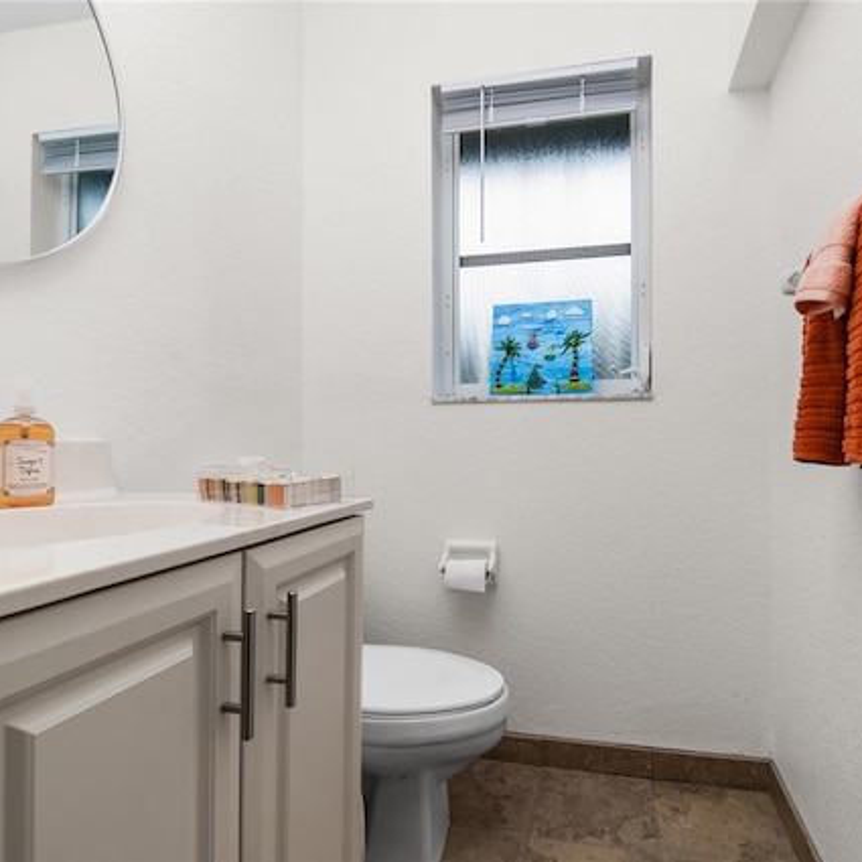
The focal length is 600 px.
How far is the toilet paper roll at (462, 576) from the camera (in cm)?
162.7
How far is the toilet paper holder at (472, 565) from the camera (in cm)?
170.3
